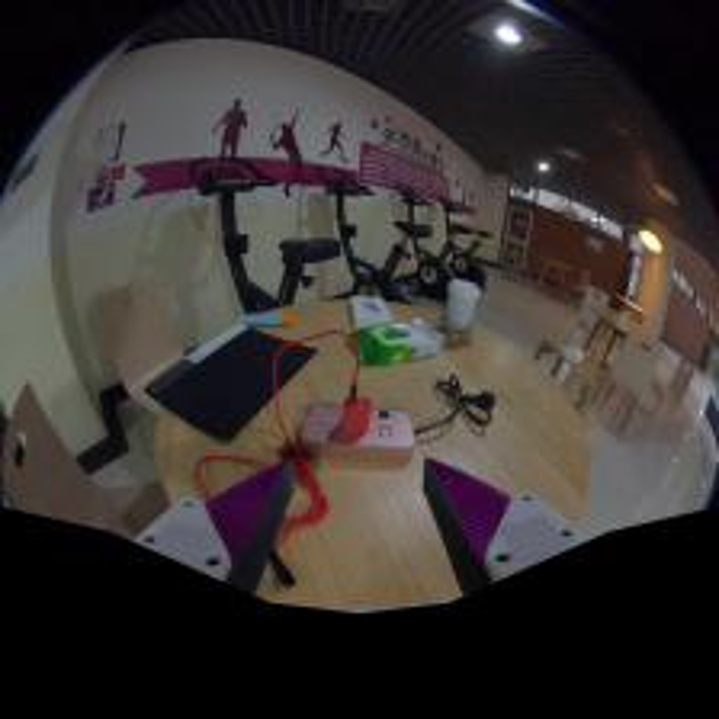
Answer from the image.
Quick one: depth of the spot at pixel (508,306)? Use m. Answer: ~3.78 meters.
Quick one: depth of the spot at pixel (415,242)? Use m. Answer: ~3.24 meters.
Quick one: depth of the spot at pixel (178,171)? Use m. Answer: ~1.18 meters.
